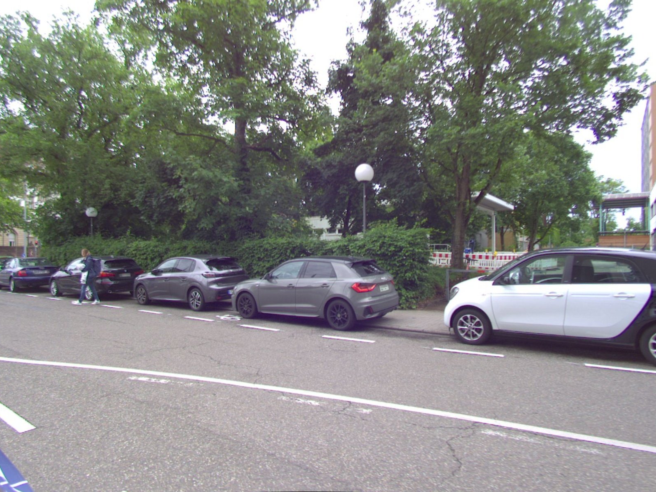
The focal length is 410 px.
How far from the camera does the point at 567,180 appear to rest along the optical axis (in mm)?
40024

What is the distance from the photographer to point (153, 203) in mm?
16184

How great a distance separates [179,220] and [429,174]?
1096 cm

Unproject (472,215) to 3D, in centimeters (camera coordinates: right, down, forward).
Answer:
(488, -101, 1414)

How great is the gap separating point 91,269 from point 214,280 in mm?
4295

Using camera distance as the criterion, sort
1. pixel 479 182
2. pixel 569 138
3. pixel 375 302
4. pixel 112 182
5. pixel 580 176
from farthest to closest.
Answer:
pixel 580 176 → pixel 112 182 → pixel 479 182 → pixel 569 138 → pixel 375 302

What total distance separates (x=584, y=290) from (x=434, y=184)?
8699 mm

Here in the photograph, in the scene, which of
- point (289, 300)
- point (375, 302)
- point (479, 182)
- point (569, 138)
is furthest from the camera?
point (479, 182)

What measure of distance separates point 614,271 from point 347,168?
9.70 metres

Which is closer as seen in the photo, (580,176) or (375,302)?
(375,302)

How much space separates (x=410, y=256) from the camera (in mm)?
10427

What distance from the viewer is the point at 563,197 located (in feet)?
131

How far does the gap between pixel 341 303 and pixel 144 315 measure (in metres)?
5.17

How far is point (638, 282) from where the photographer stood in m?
5.65

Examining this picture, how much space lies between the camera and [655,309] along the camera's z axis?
5.56 m

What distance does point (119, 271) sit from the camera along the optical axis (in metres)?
13.3

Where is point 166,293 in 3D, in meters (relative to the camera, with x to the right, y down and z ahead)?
(-4.54, 1.29, 11.30)

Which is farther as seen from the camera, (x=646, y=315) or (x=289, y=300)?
(x=289, y=300)

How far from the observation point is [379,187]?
47.7 ft

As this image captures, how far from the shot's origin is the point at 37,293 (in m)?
16.6

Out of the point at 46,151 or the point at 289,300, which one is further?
the point at 46,151

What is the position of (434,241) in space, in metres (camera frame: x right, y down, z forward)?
(2.83, -0.12, 11.07)

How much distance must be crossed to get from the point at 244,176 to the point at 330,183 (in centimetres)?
354
